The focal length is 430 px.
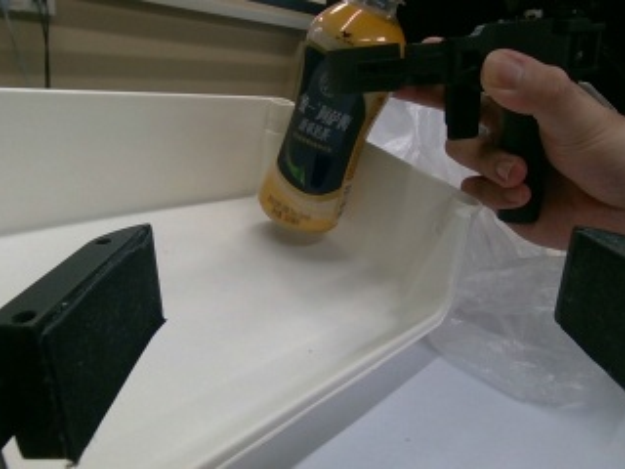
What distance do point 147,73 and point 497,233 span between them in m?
1.53

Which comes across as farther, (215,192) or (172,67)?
(172,67)

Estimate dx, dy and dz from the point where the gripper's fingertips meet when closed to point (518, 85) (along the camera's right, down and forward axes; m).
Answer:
(0.083, -0.070, 0.080)

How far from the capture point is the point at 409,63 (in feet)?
0.70

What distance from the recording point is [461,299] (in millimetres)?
285

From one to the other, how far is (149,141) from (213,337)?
142 mm

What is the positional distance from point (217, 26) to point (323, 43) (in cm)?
157.5

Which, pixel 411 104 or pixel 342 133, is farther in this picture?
pixel 411 104

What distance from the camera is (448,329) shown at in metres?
0.27

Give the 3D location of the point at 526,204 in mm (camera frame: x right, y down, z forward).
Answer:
(125, -18, 246)

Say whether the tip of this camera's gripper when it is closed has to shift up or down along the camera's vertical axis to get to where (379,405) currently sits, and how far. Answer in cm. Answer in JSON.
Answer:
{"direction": "down", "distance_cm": 8.3}

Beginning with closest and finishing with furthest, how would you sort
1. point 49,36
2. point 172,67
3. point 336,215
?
point 336,215 < point 49,36 < point 172,67

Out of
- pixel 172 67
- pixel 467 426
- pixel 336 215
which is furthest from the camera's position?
pixel 172 67

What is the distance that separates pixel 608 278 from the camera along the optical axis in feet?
0.26

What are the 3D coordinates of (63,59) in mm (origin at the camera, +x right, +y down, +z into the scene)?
(-780, -548, 1321)

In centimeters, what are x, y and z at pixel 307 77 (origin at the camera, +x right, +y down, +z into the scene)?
(-0.3, -9.4, 25.4)

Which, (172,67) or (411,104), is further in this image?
(172,67)

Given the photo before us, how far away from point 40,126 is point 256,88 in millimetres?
1763

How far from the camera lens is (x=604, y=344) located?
0.08m

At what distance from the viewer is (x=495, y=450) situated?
0.662 feet

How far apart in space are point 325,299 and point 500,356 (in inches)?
4.36

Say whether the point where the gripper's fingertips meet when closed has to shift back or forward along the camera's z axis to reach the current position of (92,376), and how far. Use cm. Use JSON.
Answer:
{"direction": "back", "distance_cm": 4.2}

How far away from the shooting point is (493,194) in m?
0.25

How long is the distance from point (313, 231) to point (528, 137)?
0.14m

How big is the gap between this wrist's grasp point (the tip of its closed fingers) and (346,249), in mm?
211

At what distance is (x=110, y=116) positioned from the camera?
0.26 meters

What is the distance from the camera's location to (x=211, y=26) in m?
1.60
